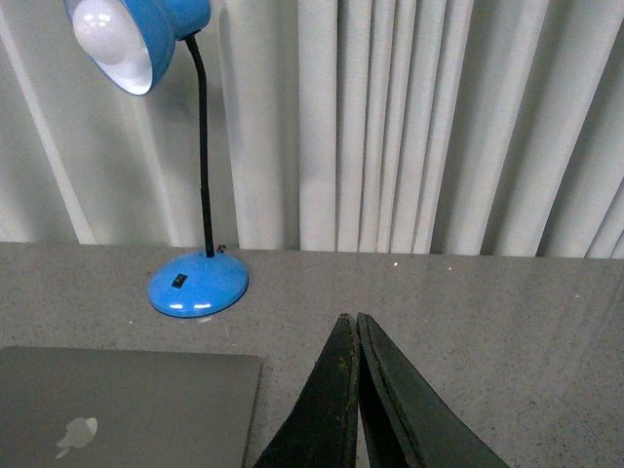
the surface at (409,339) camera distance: 18.5 in
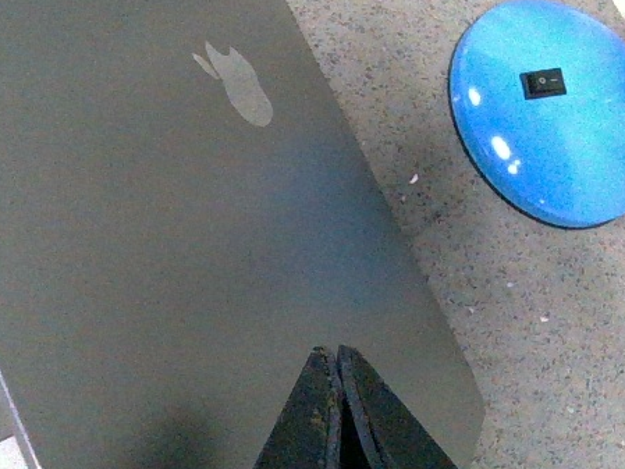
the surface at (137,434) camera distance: 3.9 in
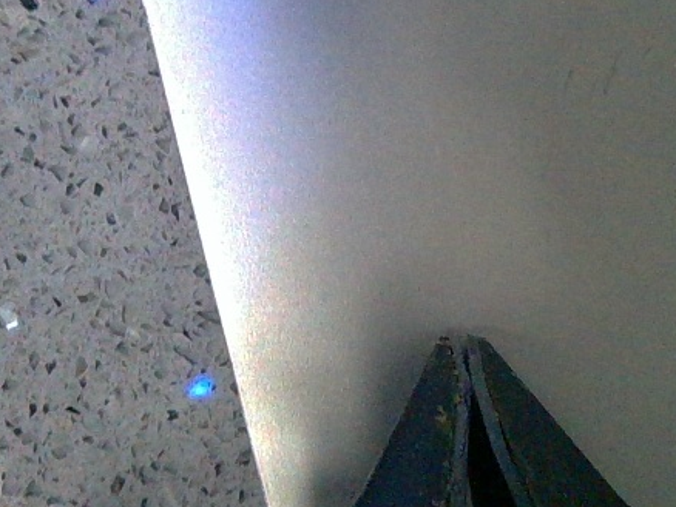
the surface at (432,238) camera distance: 4.0 in
